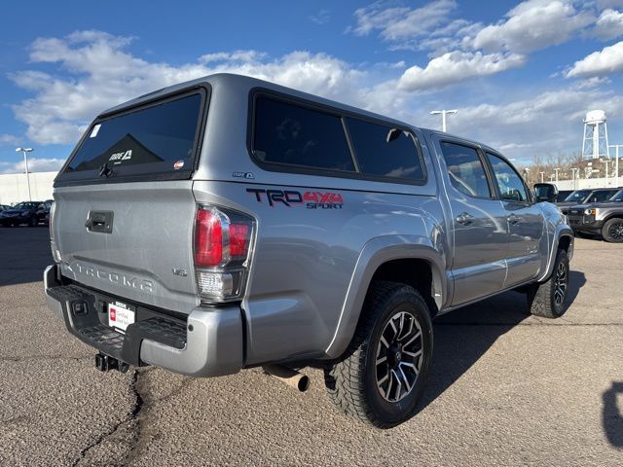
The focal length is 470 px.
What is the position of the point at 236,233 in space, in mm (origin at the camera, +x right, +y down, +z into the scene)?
(-355, -2, 2189)

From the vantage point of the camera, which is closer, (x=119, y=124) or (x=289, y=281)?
(x=289, y=281)

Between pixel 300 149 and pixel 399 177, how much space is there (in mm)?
962

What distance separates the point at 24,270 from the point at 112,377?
687 centimetres

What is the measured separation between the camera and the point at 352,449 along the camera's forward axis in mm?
2736

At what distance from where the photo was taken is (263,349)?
2.31 m

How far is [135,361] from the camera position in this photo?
2426 millimetres

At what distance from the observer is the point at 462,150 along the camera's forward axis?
4246 millimetres

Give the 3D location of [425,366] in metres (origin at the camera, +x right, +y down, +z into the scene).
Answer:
(0.81, 0.94, 3.29)

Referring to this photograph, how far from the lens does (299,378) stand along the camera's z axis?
2.65 metres

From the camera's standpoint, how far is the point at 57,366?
394cm

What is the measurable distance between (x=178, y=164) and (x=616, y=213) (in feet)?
51.5

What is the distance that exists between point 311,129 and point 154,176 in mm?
950

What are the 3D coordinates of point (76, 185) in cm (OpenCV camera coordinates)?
(-157, -32, 311)

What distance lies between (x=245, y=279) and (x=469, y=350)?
9.98 ft

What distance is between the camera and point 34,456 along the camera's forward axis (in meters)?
2.60

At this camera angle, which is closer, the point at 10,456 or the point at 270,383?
the point at 10,456

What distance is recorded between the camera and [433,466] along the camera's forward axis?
2574mm

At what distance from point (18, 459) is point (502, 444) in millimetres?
2787

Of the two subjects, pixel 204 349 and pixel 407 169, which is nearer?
pixel 204 349

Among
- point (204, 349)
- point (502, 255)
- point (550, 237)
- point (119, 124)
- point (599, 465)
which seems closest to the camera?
point (204, 349)

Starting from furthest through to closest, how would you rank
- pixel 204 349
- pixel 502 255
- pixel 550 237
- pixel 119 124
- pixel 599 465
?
pixel 550 237 → pixel 502 255 → pixel 119 124 → pixel 599 465 → pixel 204 349

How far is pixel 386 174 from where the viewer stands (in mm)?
3207
